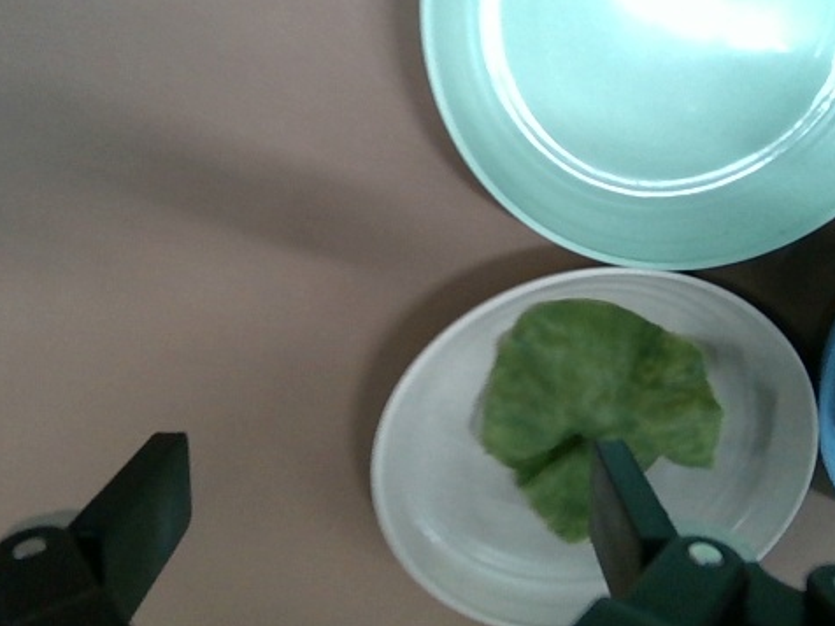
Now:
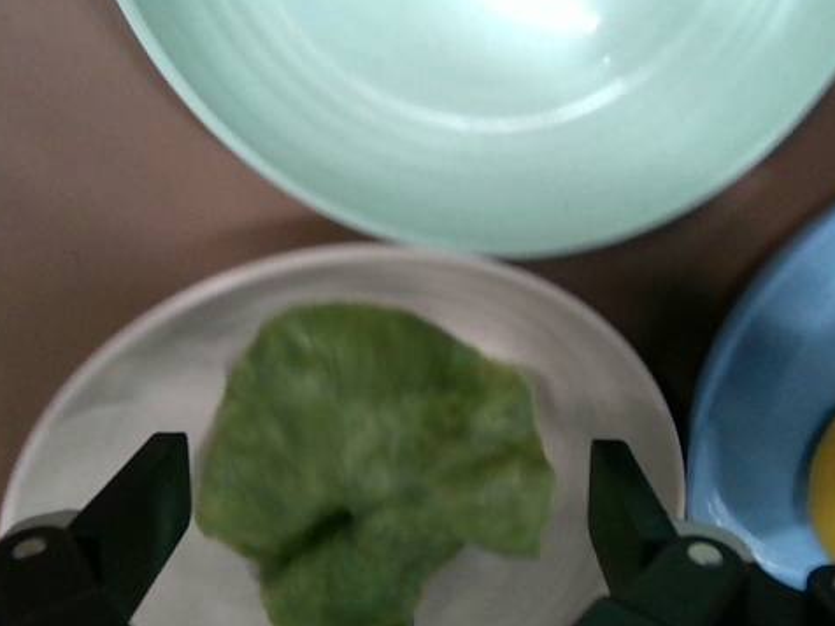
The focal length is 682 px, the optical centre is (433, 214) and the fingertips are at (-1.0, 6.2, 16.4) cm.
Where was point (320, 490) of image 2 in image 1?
[565, 422]
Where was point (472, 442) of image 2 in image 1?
[664, 390]
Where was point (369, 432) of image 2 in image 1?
[597, 384]
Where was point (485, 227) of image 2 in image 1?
[670, 250]
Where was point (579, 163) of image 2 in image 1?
[734, 206]
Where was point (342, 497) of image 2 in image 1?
[581, 426]
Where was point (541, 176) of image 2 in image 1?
[707, 216]
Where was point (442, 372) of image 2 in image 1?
[640, 344]
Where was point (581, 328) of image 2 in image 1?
[737, 312]
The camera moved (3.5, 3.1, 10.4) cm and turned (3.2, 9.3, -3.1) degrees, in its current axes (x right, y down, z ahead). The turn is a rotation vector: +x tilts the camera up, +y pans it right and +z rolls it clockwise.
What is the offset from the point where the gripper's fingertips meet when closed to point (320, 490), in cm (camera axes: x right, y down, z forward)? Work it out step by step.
Same point in image 1: (565, 422)
Lens distortion: small
Corrected for the turn = (565, 422) rotated by (-3.2, -9.3, 3.1) degrees = (442, 464)
Shift in x = 442 - 320 = 122 px
Pixels from centre = 442 - 433 = 9 px
Depth = (focal length * move right - pixels from centre * move ahead) / shift = (682 * 3.5 - 9 * 10.4) / 122 = (2387 - 93.6) / 122 = 2293.4 / 122 = 18.8 cm
Right of the camera = (x - centre x) * depth / focal length = (320 - 433) * 18.8 / 682 = -3.1 cm
Down from the camera = (y - centre y) * depth / focal length = (490 - 214) * 18.8 / 682 = 7.6 cm
From the fingertips = (right, down, depth) - fingertips = (-3.1, 7.6, 18.8) - (-1.0, 6.2, 16.4) = (-2.1, 1.4, 2.4) cm
Would the fingertips close on that exact spot? no
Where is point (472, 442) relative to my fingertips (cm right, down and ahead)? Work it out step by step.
Same point in image 1: (664, 390)
Lens distortion: small
Corrected for the turn = (664, 390) rotated by (-3.2, -9.3, 3.1) degrees = (538, 433)
Shift in x = 538 - 472 = 66 px
Pixels from centre = 538 - 433 = 105 px
Depth = (focal length * move right - pixels from centre * move ahead) / shift = (682 * 3.5 - 105 * 10.4) / 66 = (2387 - 1092) / 66 = 1295 / 66 = 19.6 cm
Right of the camera = (x - centre x) * depth / focal length = (472 - 433) * 19.6 / 682 = 1.1 cm
Down from the camera = (y - centre y) * depth / focal length = (442 - 214) * 19.6 / 682 = 6.6 cm
From the fingertips = (right, down, depth) - fingertips = (1.1, 6.6, 19.6) - (-1.0, 6.2, 16.4) = (2.1, 0.4, 3.2) cm
Would the fingertips close on that exact spot? no
